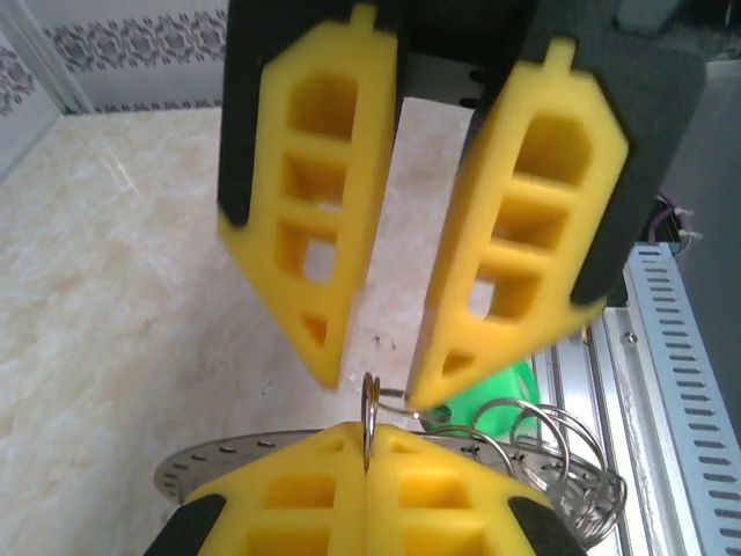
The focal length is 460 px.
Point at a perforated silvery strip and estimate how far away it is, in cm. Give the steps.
Location: (706, 445)
Opposite edges: (665, 407), (719, 392)
Size in pixels = sqrt((719 - 665)^2 + (407 - 392)^2) = 56 px
True size ≈ 4.1 cm
Depth = focal length * true size / size in pixels = 460 * 4.1 / 56 = 33.7 cm
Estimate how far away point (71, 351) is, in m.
0.440
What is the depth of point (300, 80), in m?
0.073
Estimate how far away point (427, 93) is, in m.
0.118
